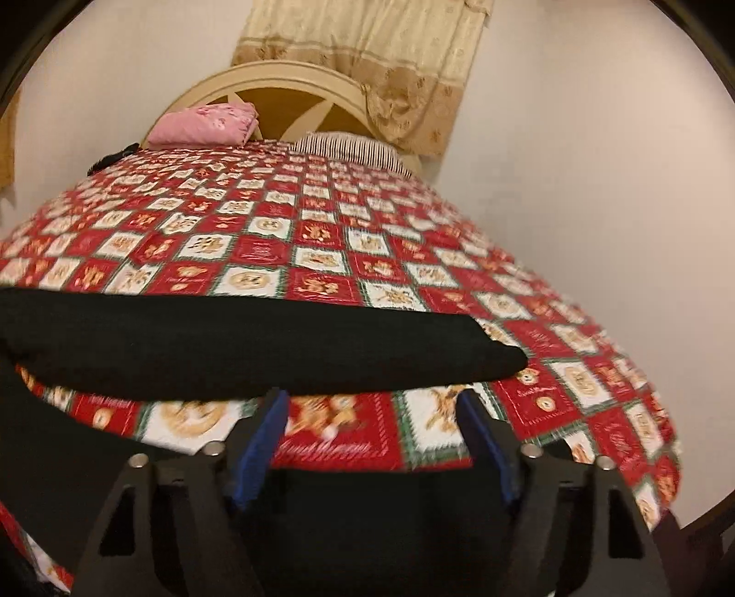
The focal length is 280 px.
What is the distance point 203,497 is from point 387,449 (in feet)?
0.43

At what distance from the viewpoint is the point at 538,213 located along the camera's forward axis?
130.1 cm

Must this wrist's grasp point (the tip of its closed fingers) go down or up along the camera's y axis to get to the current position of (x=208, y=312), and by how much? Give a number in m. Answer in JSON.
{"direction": "up", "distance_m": 0.040}

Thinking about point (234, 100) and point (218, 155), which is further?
point (234, 100)

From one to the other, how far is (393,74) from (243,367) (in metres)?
1.88

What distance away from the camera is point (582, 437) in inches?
7.23

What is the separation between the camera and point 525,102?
1285mm

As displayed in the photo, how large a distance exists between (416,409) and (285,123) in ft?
5.77

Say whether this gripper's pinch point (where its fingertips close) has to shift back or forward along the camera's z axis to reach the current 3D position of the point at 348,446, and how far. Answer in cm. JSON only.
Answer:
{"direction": "forward", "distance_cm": 3.3}

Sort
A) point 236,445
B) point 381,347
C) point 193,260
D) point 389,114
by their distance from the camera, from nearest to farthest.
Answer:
point 236,445 < point 381,347 < point 193,260 < point 389,114

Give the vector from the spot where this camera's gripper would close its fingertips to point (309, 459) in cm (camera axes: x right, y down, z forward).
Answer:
(-3.8, 4.9, 2.2)

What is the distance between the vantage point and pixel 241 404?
17.2cm

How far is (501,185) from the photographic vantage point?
1.59 m

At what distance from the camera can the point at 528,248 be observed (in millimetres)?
1384

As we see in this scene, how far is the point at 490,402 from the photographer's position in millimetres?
209

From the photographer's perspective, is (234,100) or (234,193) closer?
(234,193)

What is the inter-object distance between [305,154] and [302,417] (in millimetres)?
1331

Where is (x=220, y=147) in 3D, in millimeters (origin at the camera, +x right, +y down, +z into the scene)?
(-721, -811, 1034)

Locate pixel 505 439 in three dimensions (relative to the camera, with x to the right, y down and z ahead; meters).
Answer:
(0.043, 0.039, 0.077)

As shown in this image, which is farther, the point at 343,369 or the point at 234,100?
the point at 234,100

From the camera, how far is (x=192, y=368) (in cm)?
17.6

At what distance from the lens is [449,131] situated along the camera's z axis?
1501mm

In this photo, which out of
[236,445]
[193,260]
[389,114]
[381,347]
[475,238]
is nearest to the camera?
[236,445]

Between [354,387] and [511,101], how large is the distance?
2207 millimetres

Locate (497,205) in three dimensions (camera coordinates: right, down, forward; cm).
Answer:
(85.1, -73.8, 164.5)

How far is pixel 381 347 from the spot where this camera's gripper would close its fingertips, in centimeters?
11.5

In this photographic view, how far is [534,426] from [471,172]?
78.30 inches
